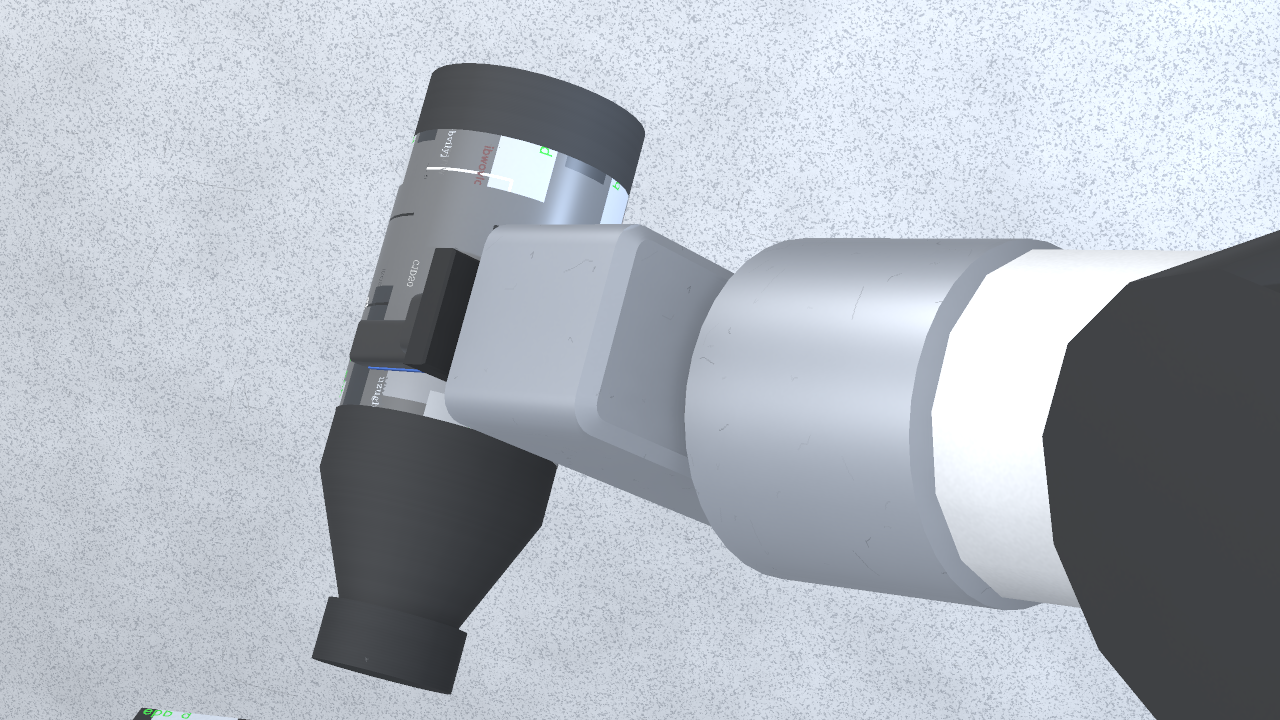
Where along the depth axis is the bottle seen at (394, 430), counting from the camera?
I'd say 47.3 cm.
Let me check the distance from pixel (524, 303) to the bottle seen at (394, 430).
That's roughly 7.1 cm.
Which is farther away in this picture, pixel (524, 303) or pixel (1238, 606)?
Pixel (524, 303) is further.
